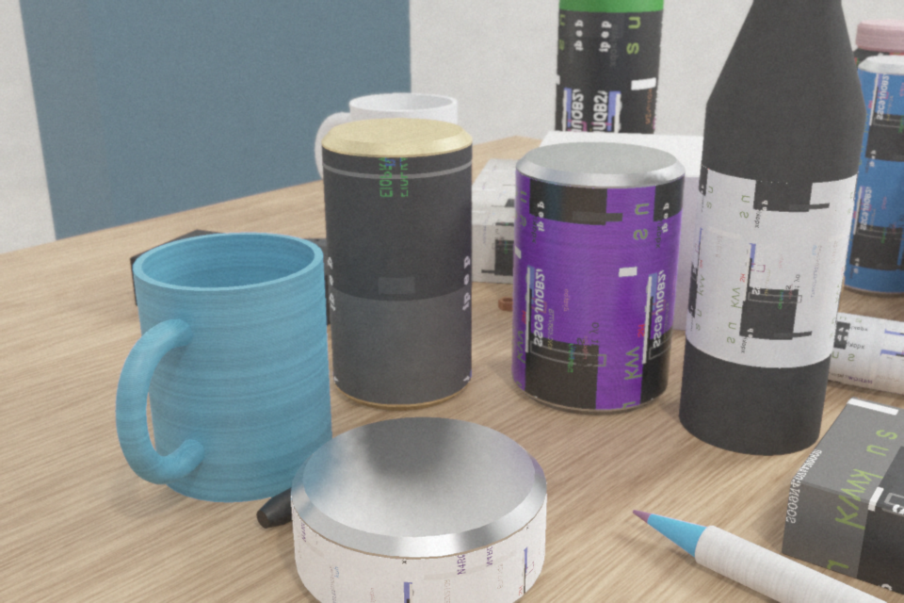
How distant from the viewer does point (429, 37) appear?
3399 millimetres

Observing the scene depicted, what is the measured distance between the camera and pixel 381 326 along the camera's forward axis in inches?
16.73

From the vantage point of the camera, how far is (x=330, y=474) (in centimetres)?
32.4

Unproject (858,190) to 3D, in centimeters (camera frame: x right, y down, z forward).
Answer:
(23.4, -6.4, 56.4)

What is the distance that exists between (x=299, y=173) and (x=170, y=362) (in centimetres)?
197.3

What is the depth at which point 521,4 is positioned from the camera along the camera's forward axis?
11.029 feet

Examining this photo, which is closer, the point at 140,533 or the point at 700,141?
the point at 140,533

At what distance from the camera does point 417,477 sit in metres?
0.322

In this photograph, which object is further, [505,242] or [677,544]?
[505,242]

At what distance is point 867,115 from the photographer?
0.549m

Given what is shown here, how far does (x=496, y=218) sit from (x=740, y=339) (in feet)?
0.782

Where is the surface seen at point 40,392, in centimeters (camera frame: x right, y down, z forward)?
(-19.5, 4.3, 46.2)

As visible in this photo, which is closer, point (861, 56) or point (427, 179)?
point (427, 179)

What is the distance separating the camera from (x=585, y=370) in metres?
0.427

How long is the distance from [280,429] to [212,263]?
8.2cm

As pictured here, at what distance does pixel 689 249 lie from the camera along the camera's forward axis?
1.684ft

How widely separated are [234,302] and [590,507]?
0.499 feet

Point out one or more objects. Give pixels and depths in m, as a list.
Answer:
- mug [227, 366]: 0.353 m
